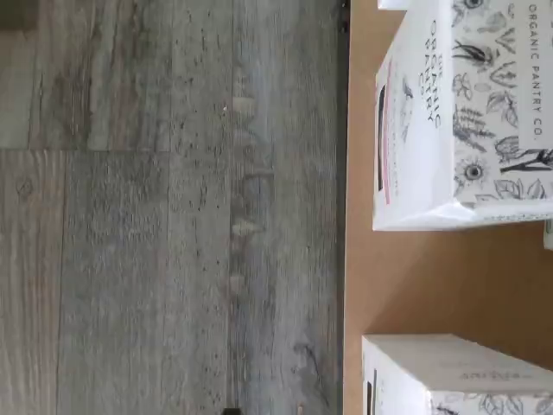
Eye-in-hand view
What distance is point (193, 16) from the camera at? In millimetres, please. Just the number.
465
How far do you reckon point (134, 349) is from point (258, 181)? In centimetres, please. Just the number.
17.9
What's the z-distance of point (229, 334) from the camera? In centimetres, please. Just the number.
45.1
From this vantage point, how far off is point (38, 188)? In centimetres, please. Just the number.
45.9
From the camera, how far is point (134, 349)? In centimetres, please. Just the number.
44.8
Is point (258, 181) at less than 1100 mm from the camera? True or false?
True
